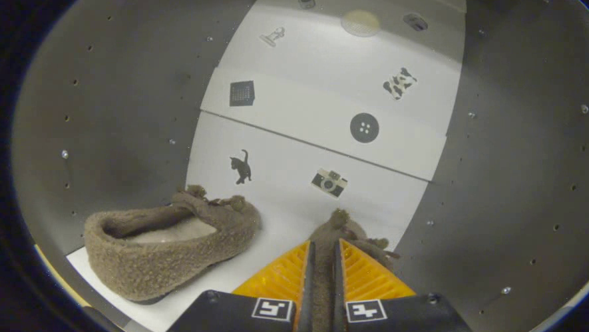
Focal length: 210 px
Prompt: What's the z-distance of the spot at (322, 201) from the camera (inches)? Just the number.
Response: 10.8

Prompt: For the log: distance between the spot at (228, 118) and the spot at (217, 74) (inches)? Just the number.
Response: 3.2

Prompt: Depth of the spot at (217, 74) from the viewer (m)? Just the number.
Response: 0.272

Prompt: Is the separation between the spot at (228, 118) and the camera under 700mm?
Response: yes

